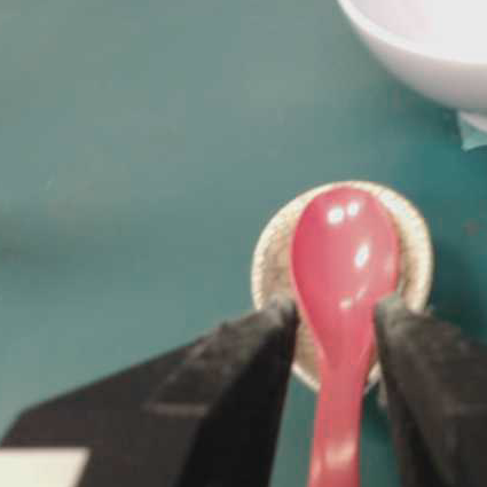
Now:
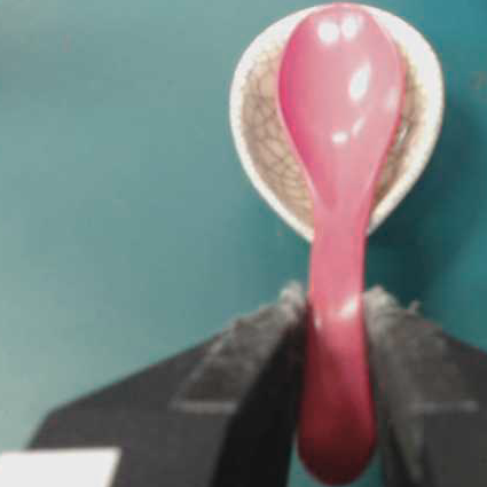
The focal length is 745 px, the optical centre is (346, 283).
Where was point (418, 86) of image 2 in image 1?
[410, 247]
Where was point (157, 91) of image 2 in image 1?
[194, 266]
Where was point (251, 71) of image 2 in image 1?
[268, 249]
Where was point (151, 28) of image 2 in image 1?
[187, 210]
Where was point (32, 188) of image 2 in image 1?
[92, 363]
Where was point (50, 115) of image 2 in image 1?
[106, 296]
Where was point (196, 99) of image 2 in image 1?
[227, 270]
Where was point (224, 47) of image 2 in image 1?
[249, 221]
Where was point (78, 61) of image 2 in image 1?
[127, 246]
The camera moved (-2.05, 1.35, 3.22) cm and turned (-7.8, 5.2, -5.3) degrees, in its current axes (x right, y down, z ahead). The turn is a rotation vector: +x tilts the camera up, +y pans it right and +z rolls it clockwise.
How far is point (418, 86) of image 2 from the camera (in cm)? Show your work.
Match in image 1: (410, 247)
Lens distortion: small
Without the rotation = (410, 247) rotated by (7.8, -5.2, 5.3) degrees = (351, 147)
Disparity in x = 351 − 418 = -67 px
Pixels from centre = 351 − 346 = 5 px
Depth = (focal length × move right − pixels from centre × move ahead) / disparity = (745 × (-2.05) − 5 × 3.22) / (-67) = (-1527.25 − 16.1) / (-67) = -1543.35 / (-67) = 23.0 cm
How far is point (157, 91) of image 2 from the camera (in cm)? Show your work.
Match in image 1: (194, 266)
Lens distortion: small
Without the rotation = (194, 266) rotated by (7.8, -5.2, 5.3) degrees = (126, 144)
Disparity in y = 144 − 91 = 53 px
Pixels from centre = 144 − 283 = -139 px
Depth = (focal length × move down − pixels from centre × move ahead) / disparity = (745 × 1.35 − (-139) × 3.22) / 53 = (1005.75 − (-447.58)) / 53 = 1453.33 / 53 = 27.4 cm
